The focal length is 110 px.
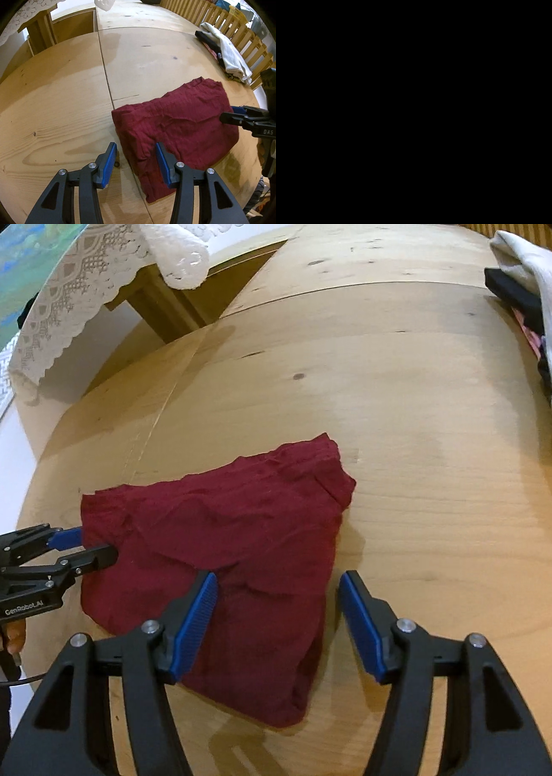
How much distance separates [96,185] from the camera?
0.061 meters

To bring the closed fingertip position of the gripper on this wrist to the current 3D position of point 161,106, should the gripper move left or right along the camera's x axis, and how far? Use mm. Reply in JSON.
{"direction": "right", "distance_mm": 31}

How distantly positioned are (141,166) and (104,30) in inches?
13.60

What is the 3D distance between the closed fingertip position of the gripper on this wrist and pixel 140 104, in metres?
0.052

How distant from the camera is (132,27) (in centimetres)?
25.2

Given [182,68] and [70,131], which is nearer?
[70,131]

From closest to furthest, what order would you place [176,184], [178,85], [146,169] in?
[176,184] → [146,169] → [178,85]

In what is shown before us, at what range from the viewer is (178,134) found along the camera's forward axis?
13.1 centimetres

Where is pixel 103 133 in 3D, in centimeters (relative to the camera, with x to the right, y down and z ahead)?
(-4.2, 2.0, 13.1)

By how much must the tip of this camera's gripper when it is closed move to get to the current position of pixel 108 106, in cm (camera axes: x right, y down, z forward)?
(-3.9, -4.9, 1.4)

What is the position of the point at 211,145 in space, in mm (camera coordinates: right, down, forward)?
(117, 44, 134)

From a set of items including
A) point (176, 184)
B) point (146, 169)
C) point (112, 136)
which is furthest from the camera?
point (112, 136)

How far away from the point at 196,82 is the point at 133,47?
0.154 m

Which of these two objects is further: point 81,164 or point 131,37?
point 131,37

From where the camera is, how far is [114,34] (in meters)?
0.222

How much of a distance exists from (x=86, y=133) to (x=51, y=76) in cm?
15.1

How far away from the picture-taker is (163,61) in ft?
0.637

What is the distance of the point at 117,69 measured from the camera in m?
0.171

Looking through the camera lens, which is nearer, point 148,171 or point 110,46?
point 148,171

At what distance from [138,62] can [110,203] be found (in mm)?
230

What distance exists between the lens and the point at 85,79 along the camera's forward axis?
15.7cm

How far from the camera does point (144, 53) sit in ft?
0.644

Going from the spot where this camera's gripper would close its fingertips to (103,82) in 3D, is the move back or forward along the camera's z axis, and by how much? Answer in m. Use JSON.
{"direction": "forward", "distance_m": 0.028}

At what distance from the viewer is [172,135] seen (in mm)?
129

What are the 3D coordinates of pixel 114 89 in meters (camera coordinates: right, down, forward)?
(-0.033, -0.042, 0.155)

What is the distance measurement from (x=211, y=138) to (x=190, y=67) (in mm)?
159

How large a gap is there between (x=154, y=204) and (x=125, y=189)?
44mm
